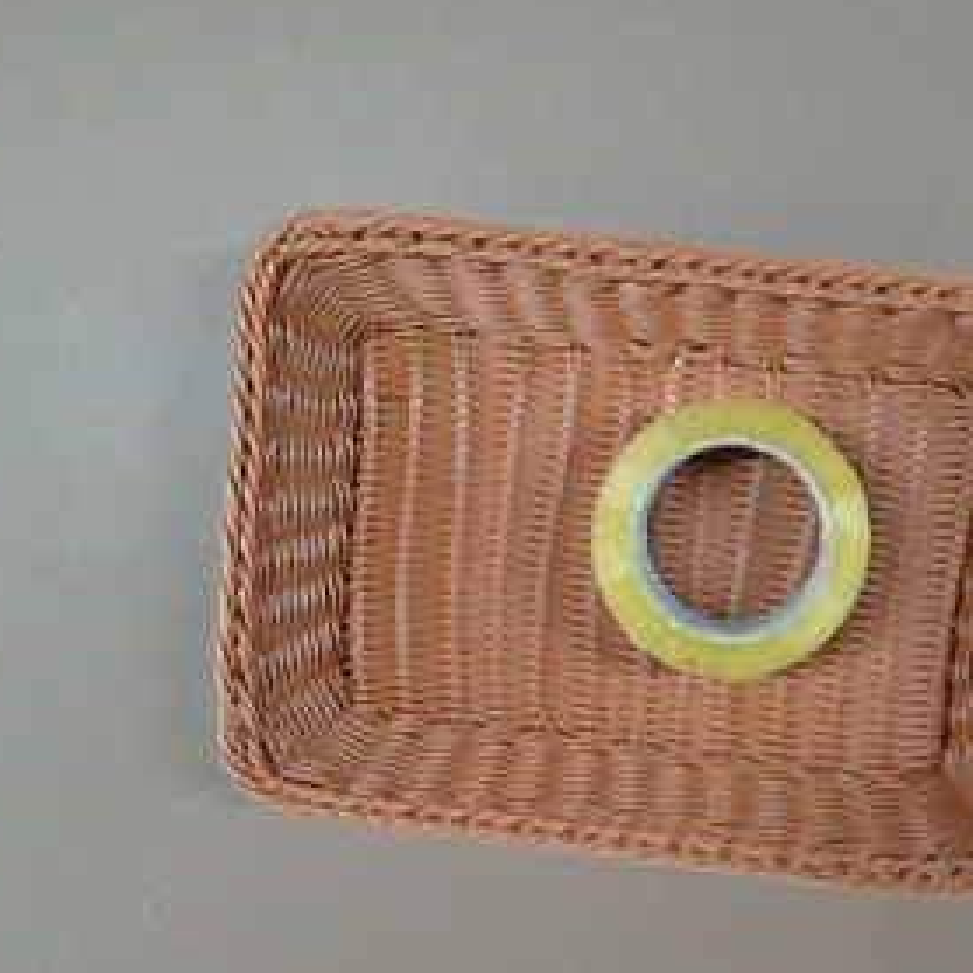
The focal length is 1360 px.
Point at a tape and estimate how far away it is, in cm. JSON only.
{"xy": [694, 642], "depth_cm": 55.6}
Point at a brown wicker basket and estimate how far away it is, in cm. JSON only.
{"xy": [446, 379], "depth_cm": 59.4}
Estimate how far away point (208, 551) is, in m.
0.613
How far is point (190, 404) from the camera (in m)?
0.605
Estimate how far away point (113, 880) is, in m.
0.636
